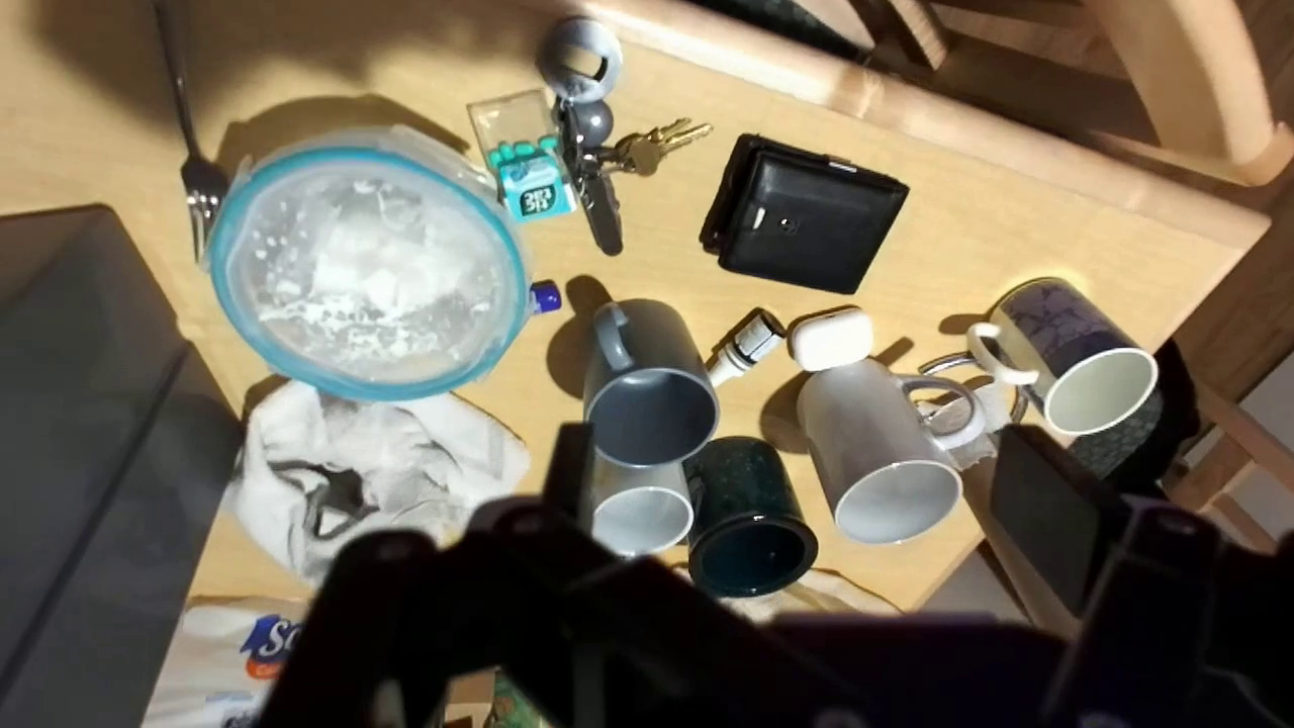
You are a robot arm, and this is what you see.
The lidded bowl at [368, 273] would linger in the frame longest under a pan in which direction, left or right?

Left.

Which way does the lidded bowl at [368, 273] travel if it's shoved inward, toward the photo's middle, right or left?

Right.

